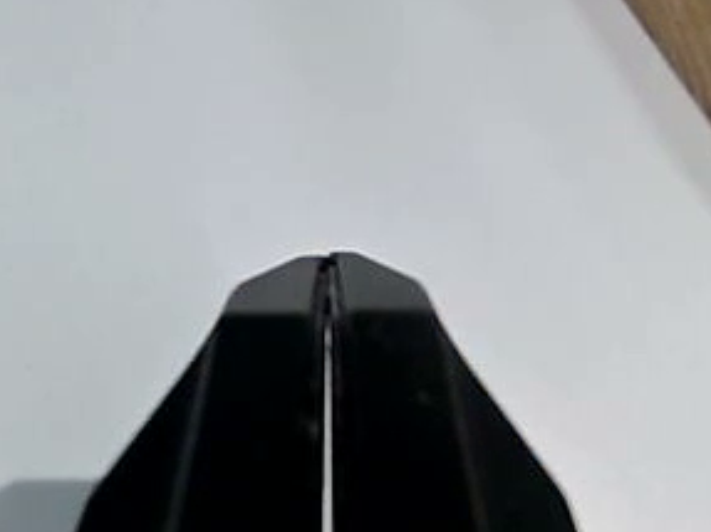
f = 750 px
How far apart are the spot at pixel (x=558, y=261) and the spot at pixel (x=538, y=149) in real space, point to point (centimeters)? around 2.3 cm
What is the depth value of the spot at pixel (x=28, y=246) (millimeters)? around 117 mm
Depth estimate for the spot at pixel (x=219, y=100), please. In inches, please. around 5.3 in
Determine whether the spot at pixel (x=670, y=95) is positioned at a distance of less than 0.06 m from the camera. nope
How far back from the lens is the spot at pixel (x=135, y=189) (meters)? around 0.123 m
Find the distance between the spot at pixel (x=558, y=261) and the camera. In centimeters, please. around 12.1 cm
